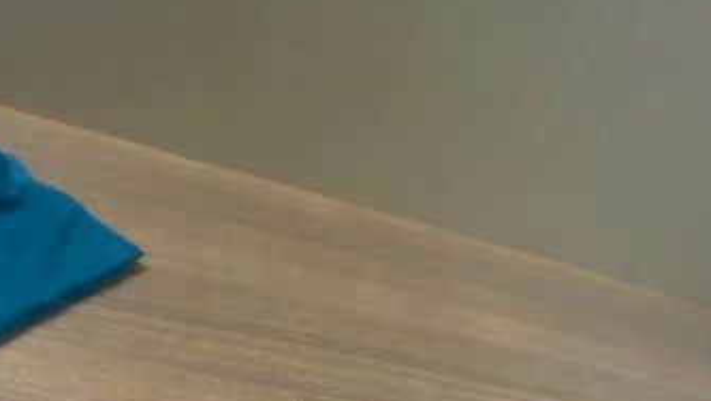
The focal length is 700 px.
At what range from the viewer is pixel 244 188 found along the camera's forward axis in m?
0.591

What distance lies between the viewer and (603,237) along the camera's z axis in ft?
2.244

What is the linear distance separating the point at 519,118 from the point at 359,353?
0.943 ft

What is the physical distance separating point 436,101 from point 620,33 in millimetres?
158

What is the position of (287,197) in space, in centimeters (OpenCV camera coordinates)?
(-6.0, -0.2, 60.9)

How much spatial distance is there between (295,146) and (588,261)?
313 millimetres

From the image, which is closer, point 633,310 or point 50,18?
point 50,18

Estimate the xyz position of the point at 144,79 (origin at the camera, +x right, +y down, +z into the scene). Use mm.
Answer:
(-176, -100, 581)

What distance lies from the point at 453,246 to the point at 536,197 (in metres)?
0.094

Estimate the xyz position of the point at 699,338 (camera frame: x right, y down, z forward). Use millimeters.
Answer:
(319, 128, 645)

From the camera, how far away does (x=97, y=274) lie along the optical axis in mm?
397

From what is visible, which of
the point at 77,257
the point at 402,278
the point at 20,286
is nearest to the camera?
the point at 20,286

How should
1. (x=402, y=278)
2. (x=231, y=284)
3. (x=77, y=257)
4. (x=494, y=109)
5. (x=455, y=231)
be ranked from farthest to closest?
(x=455, y=231), (x=494, y=109), (x=402, y=278), (x=231, y=284), (x=77, y=257)

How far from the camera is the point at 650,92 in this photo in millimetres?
620

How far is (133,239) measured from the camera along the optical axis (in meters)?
0.462

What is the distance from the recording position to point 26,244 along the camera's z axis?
1.291ft

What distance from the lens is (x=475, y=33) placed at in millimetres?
585

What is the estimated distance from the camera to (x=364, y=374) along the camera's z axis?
1.365 ft

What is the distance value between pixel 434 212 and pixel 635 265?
21.8 cm

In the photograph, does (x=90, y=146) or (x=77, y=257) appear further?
(x=90, y=146)

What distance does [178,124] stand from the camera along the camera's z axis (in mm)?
600

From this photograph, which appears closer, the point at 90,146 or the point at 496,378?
the point at 496,378

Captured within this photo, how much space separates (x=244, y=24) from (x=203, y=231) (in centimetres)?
17.6
